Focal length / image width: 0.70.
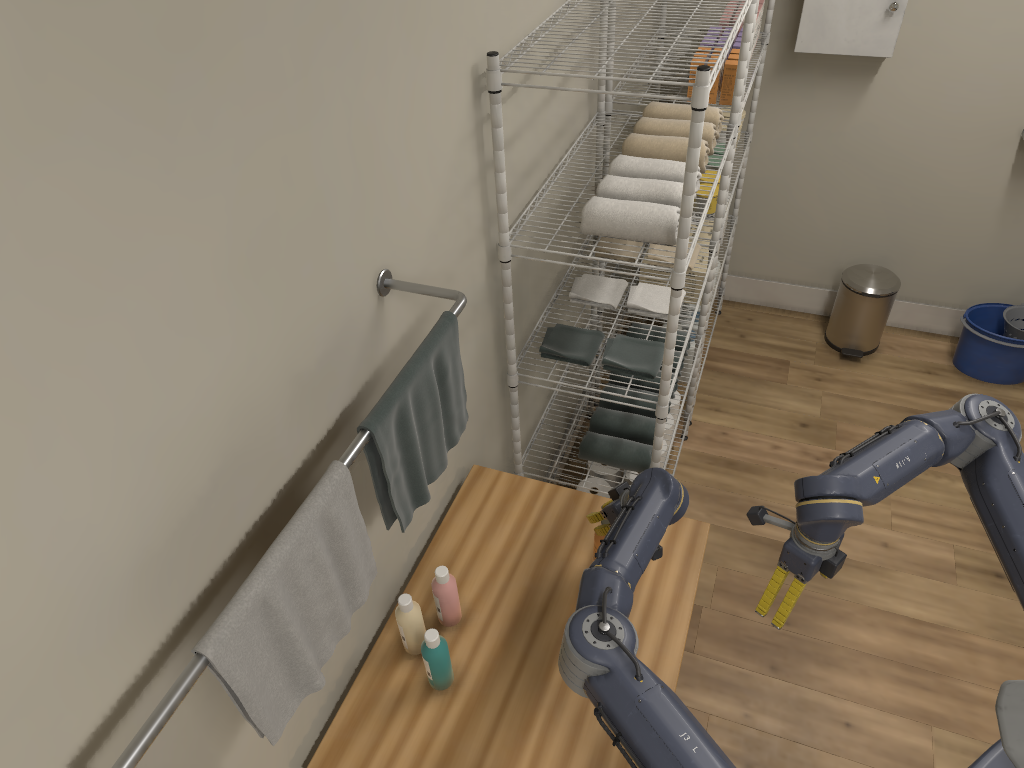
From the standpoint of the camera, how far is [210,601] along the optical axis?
1.00 m

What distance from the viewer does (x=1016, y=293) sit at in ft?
10.84

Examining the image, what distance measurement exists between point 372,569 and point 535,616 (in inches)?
21.81

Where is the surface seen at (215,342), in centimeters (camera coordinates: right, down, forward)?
(-37.4, -5.2, 90.8)

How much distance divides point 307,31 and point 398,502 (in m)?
0.68

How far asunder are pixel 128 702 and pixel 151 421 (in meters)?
0.36

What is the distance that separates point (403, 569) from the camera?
1632mm

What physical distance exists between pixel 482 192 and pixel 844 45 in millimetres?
1991

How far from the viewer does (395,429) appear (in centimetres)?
106.4

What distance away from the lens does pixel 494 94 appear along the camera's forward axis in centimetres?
147.9

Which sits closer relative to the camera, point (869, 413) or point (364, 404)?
point (364, 404)

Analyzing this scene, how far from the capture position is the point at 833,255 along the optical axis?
11.466 ft

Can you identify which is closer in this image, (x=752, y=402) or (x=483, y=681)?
(x=483, y=681)

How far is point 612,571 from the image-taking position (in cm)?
109.5

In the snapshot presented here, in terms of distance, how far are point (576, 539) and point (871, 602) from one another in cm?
141.0

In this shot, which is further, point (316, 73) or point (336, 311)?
point (336, 311)

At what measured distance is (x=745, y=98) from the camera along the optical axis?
235.0 cm

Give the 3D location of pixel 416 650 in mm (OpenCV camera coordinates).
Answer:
(-192, 535, 1448)

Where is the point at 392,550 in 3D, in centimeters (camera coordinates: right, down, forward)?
(-25.7, 35.9, 155.3)

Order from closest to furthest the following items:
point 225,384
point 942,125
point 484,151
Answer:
point 225,384
point 484,151
point 942,125

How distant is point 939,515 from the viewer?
2730 mm

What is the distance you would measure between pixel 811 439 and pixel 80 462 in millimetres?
2880

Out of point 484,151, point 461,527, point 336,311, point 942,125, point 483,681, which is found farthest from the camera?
point 942,125
